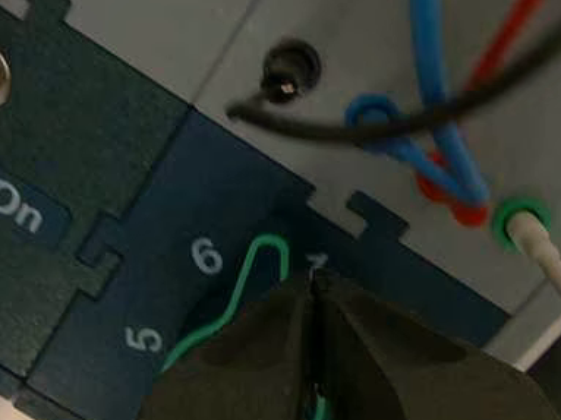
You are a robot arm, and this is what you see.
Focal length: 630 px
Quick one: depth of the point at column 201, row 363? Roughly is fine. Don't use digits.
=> Nine centimetres
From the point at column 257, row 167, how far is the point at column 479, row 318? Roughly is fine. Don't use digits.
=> Seven centimetres
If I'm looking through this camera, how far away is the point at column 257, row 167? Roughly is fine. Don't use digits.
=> Sixteen centimetres
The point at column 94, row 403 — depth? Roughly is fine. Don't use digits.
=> Nineteen centimetres
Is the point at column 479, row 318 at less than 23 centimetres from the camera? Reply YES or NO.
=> YES
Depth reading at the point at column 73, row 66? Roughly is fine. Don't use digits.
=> Fifteen centimetres
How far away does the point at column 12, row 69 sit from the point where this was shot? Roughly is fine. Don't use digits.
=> Fifteen centimetres
